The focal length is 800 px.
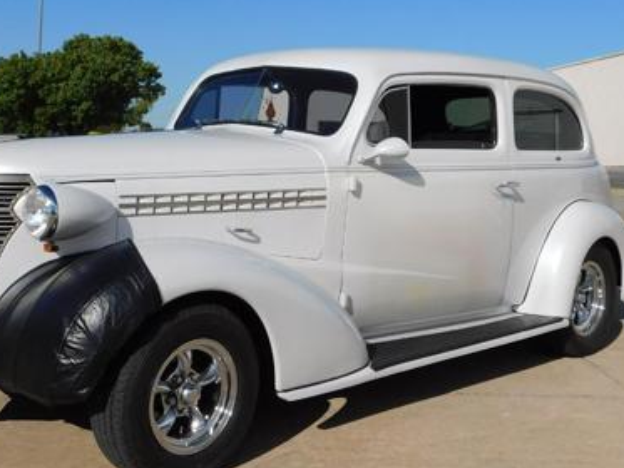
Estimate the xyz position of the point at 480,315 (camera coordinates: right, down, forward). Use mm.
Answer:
(983, 468, 4761)

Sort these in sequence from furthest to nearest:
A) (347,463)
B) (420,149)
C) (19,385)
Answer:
(420,149) → (347,463) → (19,385)

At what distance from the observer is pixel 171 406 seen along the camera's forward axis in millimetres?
3289

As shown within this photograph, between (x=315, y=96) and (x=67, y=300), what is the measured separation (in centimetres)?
184

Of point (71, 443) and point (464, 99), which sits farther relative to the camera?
point (464, 99)

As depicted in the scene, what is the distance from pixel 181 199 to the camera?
3405mm

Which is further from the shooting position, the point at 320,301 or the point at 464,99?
the point at 464,99

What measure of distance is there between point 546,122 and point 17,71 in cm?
3877

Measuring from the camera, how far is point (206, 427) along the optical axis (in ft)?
11.0

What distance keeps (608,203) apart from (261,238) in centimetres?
311

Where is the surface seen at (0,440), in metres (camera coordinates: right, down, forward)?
(-1.43, 0.95, 3.66)

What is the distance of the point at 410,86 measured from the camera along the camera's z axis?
4.31 metres

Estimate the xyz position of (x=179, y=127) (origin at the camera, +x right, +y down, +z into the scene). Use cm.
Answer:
(-78, -63, 463)

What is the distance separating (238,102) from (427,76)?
106 cm

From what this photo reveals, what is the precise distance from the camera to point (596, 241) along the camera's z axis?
521 cm

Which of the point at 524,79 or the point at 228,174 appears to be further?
the point at 524,79

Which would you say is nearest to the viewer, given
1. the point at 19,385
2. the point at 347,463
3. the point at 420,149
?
the point at 19,385

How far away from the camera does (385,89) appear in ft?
13.7

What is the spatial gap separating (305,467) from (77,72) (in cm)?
4051

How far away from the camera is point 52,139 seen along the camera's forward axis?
140 inches

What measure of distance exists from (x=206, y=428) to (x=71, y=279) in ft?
2.86

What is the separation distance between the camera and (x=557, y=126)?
530 centimetres

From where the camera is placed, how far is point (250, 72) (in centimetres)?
450
